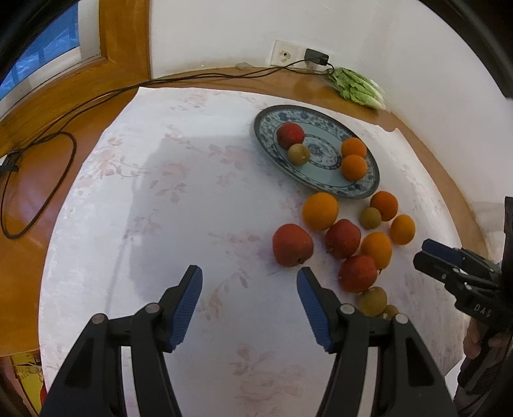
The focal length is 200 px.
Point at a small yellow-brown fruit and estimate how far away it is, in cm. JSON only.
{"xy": [298, 154], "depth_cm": 19.1}
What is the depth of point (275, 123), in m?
0.24
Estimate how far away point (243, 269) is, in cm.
14.4
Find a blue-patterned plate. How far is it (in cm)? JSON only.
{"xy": [321, 174], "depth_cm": 20.7}
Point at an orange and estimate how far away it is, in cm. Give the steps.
Pixel: (321, 207)
Endpoints: (320, 192), (320, 230)
Size in the image = 230 - 192 = 38 px
Real size ~ 3.2 cm
Depth = focal length * real size / size in the image = 200 * 3.2 / 38 = 16.8 cm
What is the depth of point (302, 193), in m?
0.19
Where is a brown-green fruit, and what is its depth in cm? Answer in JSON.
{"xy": [373, 300], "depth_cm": 12.7}
